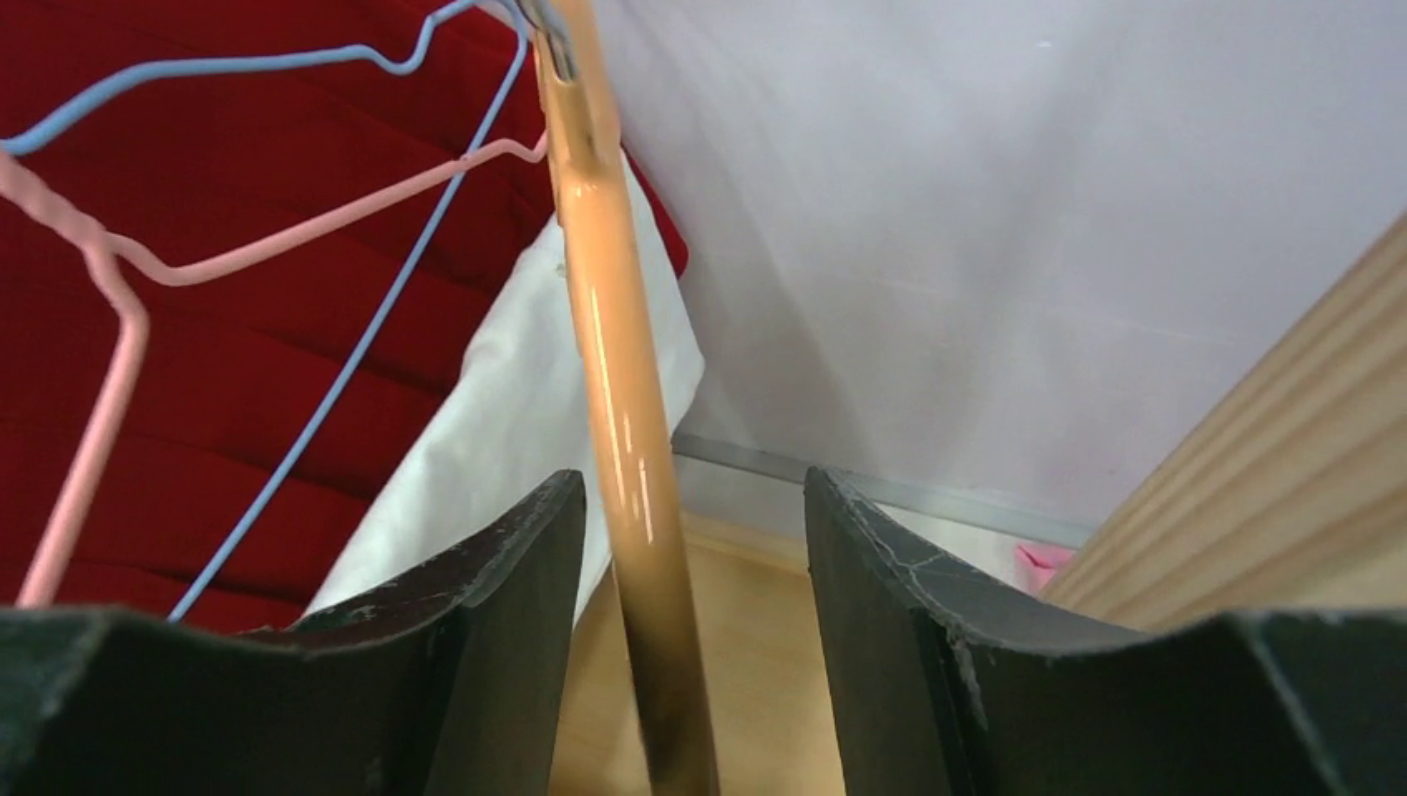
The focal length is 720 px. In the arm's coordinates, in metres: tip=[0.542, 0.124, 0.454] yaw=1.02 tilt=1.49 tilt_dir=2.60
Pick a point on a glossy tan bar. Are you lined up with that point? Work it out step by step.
Glossy tan bar: at (604, 299)
Where the gripper would land, going straight down: (692, 480)
Error right in the picture ≈ -0.008 m
Error up in the picture ≈ 0.002 m
Picture right, in the arm's axes = (cos(yaw), sin(yaw)) = (cos(1.02), sin(1.02)) = (0.523, 0.852)
Picture up, in the arm's axes = (-sin(yaw), cos(yaw)) = (-0.852, 0.523)
Move = error right × picture right + error up × picture up = -0.008 × (0.523, 0.852) + 0.002 × (-0.852, 0.523) = (-0.006, -0.006) m
New position = tip + move = (0.542, 0.124) + (-0.006, -0.006) = (0.536, 0.118) m
Distance to move = √((-0.006)² + (-0.006)²) = 0.008 m
Lined up (within 0.02 m)? 0.008 < 0.02, so yes
